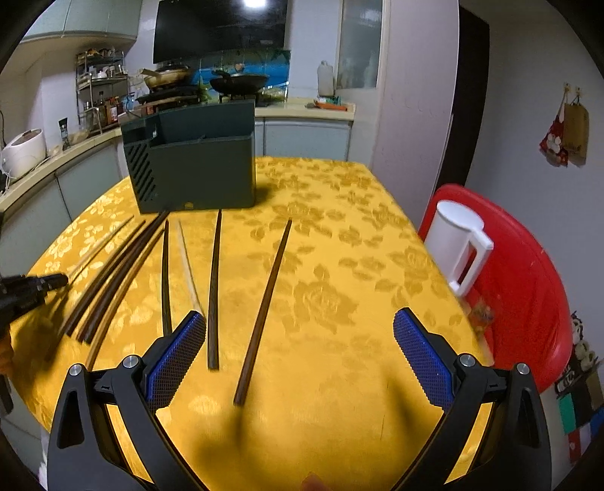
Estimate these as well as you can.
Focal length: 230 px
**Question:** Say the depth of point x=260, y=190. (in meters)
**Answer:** roughly 0.41 meters

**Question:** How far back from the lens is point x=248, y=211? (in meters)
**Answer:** roughly 0.35 meters

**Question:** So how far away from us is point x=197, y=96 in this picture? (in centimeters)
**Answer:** roughly 114 centimeters

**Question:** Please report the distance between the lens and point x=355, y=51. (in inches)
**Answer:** roughly 32 inches

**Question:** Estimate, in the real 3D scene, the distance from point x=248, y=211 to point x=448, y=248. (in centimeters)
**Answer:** roughly 44 centimeters

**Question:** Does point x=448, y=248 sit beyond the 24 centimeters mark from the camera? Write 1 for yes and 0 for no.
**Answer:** 1

